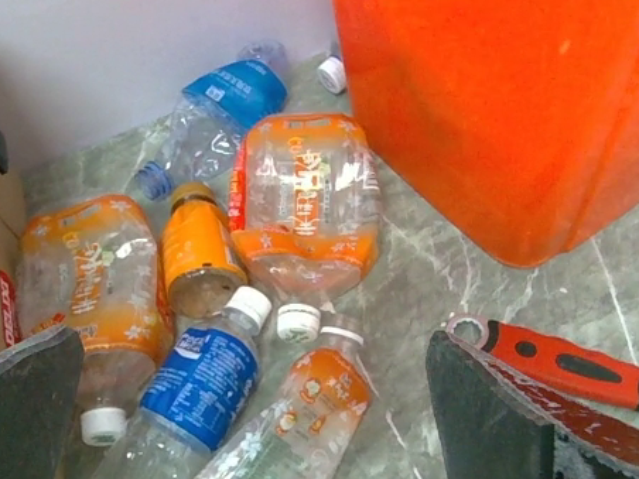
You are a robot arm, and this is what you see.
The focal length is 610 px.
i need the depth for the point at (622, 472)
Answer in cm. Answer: The point at (622, 472) sits about 6.8 cm away.
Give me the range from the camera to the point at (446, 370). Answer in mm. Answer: That's 135 mm.
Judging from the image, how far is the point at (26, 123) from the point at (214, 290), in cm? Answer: My estimate is 28.7 cm.
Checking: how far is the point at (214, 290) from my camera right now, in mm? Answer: Approximately 458 mm.
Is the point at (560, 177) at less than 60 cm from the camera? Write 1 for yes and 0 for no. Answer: 1
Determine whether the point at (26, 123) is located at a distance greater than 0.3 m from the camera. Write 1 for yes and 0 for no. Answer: 1
